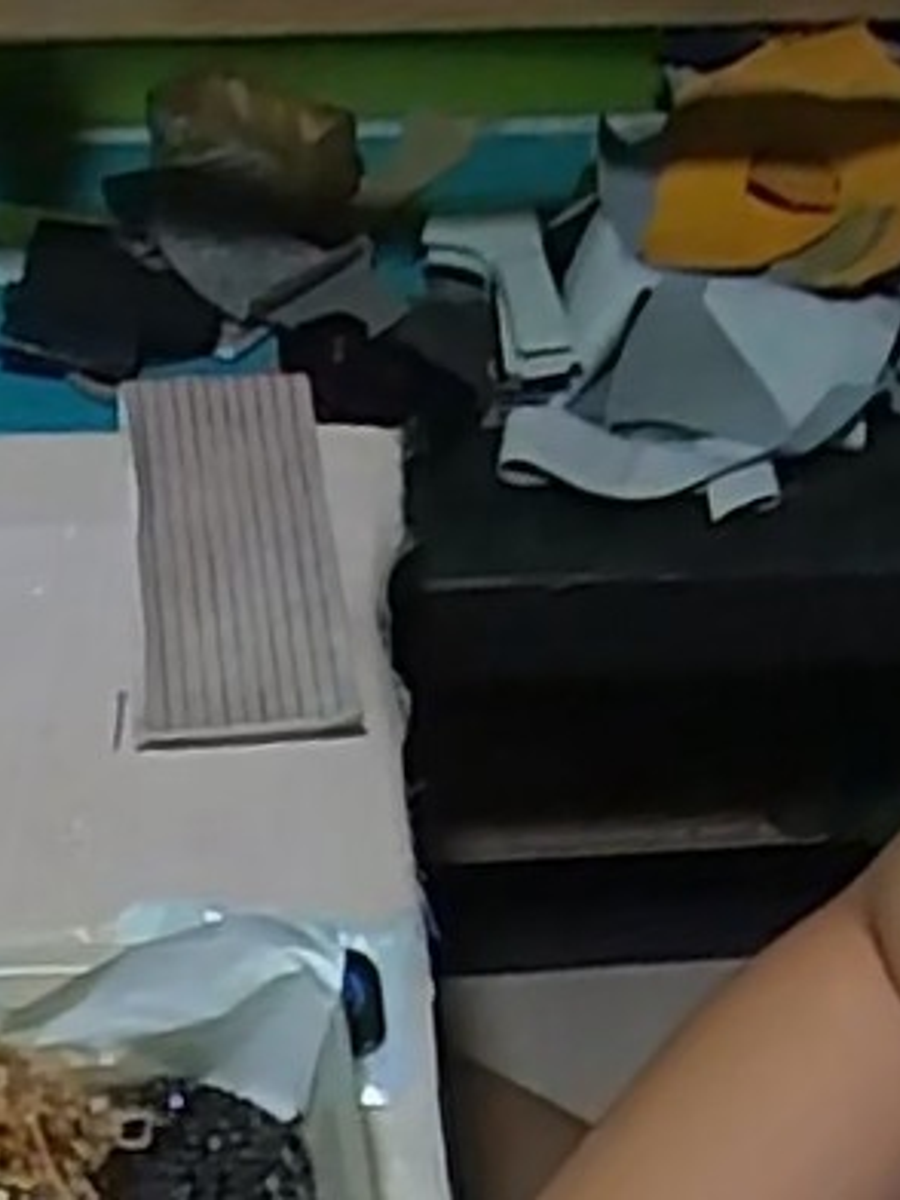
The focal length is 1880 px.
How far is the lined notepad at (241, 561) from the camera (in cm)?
73.5
